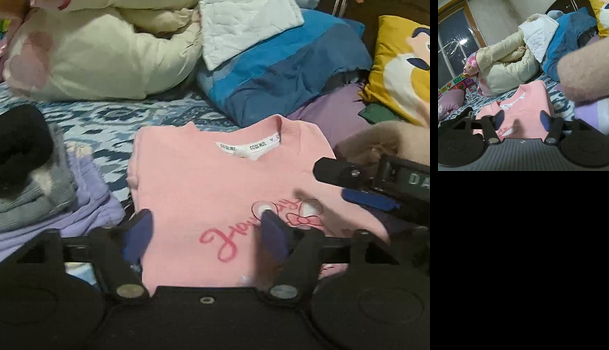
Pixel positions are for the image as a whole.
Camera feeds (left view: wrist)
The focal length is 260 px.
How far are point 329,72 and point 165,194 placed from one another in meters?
0.497

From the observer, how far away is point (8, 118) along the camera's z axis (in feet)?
0.611

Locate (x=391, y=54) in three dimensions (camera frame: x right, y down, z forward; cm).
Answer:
(45.0, -29.2, 49.3)

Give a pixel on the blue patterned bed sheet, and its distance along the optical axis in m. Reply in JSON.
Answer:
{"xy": [94, 124], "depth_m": 0.475}

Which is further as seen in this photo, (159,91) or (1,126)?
(159,91)

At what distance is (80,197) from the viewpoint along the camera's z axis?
0.663ft

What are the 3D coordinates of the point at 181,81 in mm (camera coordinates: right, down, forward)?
(-87, -242, 641)

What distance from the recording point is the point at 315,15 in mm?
551

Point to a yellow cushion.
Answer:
(426, 77)

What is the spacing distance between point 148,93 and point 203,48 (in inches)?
7.33

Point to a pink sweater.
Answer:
(213, 182)

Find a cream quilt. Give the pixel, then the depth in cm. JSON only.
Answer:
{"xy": [101, 45], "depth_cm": 45.1}

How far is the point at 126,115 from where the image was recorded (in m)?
0.538

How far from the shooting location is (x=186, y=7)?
0.567 m

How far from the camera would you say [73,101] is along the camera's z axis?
22.42 inches

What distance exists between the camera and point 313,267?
7.5 centimetres

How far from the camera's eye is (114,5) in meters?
0.426

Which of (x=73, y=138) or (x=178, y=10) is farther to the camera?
(x=178, y=10)

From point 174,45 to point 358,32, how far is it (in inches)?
20.84

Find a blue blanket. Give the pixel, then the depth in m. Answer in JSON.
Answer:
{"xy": [275, 69], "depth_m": 0.560}

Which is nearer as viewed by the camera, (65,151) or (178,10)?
(65,151)

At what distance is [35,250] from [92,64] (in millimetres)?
517
